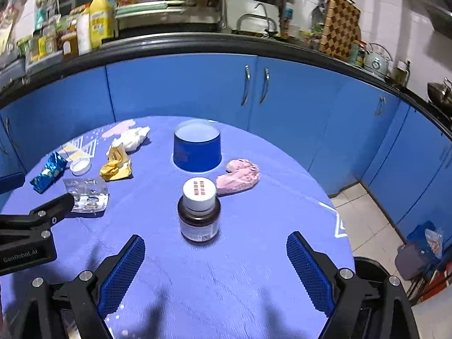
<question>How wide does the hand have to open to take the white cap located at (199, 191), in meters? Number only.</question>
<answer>0.029</answer>
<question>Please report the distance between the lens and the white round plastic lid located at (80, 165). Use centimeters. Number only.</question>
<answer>27.5</answer>
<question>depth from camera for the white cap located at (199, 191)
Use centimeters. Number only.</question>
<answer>17.2</answer>
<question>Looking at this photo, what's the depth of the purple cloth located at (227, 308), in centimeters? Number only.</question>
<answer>15.8</answer>
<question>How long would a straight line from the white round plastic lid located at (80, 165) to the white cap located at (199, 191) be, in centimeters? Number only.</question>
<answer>24.4</answer>
